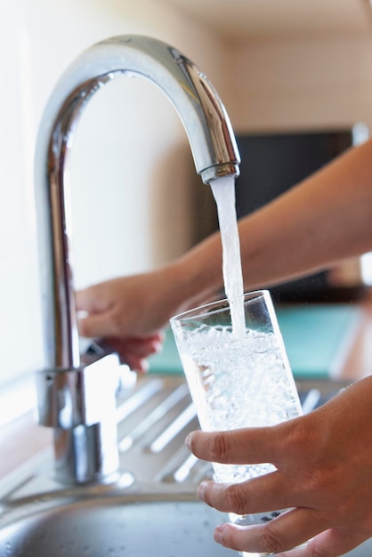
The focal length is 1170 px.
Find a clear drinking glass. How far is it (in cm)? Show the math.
Position in the image: (237, 375)
Edge pixels: (226, 301), (261, 554)
Apparent size = √((261 - 226)² + (554 - 301)²) = 255 px
True size ≈ 14.3 cm
Depth = focal length · true size / apparent size = 1170 · 14.3 / 255 = 65.6 cm
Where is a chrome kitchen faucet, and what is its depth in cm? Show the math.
Position in the image: (63, 363)
Edge pixels: (60, 480), (141, 39)
Apparent size = √((141 - 60)² + (480 - 39)²) = 448 px
True size ≈ 29.5 cm
Depth = focal length · true size / apparent size = 1170 · 29.5 / 448 = 77.0 cm
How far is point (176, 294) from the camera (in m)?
0.843
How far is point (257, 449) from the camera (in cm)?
60.8
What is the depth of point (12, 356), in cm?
113.8
